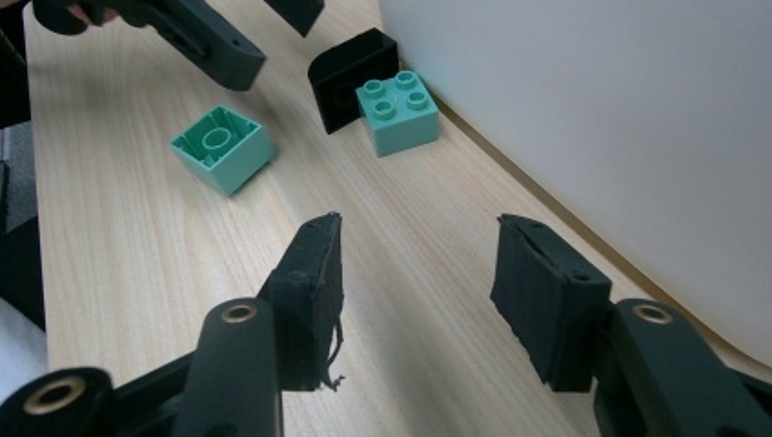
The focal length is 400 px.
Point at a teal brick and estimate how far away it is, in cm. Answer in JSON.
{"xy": [223, 148], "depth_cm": 17.8}
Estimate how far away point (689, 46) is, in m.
0.08
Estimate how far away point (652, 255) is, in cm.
12.8
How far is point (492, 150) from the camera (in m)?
0.19
